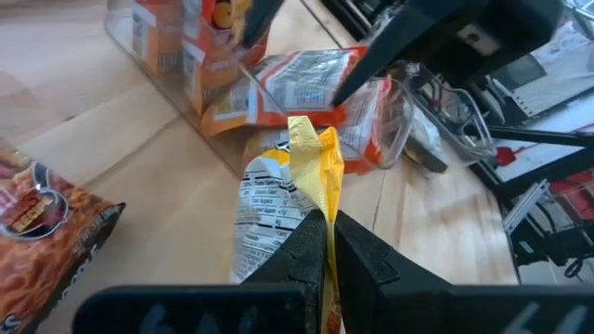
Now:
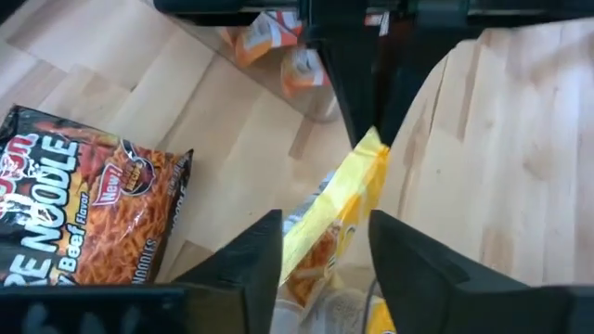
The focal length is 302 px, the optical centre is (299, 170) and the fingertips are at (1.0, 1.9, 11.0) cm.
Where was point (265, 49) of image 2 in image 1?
[237, 124]
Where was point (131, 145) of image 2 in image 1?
[47, 172]
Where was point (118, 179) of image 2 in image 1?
[4, 211]
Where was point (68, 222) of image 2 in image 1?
out of view
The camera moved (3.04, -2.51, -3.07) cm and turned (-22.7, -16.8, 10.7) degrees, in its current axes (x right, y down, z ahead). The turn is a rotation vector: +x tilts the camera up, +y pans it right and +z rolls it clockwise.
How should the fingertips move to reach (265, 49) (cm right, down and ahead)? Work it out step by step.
Match in image 1: (237, 124)
Lens distortion: small
With the camera's turn undone = (237, 124) rotated by (22.7, 16.8, -10.7) degrees = (304, -5)
Disparity in y = -5 - 49 = -54 px
Pixels from centre = -5 - 170 = -175 px
Depth = (focal length × move down - pixels from centre × move ahead) / disparity = (302 × (-2.51) - (-175) × (-3.07)) / (-54) = (-758.02 - 537.25) / (-54) = -1295.27 / (-54) = 24.0 cm
Right of the camera = (x - centre x) × depth / focal length = (265 - 299) × 24.0 / 302 = -2.7 cm
Down from the camera = (y - centre y) × depth / focal length = (49 - 170) × 24.0 / 302 = -9.6 cm
From the fingertips = (right, down, depth) - fingertips = (-2.7, -9.6, 24.0) - (1.0, 1.9, 11.0) = (-3.7, -11.5, 13.0) cm
Would closing now pinch that exact spot? no
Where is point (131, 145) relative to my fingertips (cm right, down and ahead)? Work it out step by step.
Match in image 1: (47, 172)
Lens distortion: small
With the camera's turn undone = (47, 172) rotated by (22.7, 16.8, -10.7) degrees = (157, 92)
Disparity in y = 92 - 145 = -53 px
Pixels from centre = 92 - 170 = -78 px
Depth = (focal length × move down - pixels from centre × move ahead) / disparity = (302 × (-2.51) - (-78) × (-3.07)) / (-53) = (-758.02 - 239.46) / (-53) = -997.48 / (-53) = 18.8 cm
Right of the camera = (x - centre x) × depth / focal length = (131 - 299) × 18.8 / 302 = -10.5 cm
Down from the camera = (y - centre y) × depth / focal length = (145 - 170) × 18.8 / 302 = -1.6 cm
From the fingertips = (right, down, depth) - fingertips = (-10.5, -1.6, 18.8) - (1.0, 1.9, 11.0) = (-11.5, -3.5, 7.8) cm
Would closing now pinch that exact spot? no
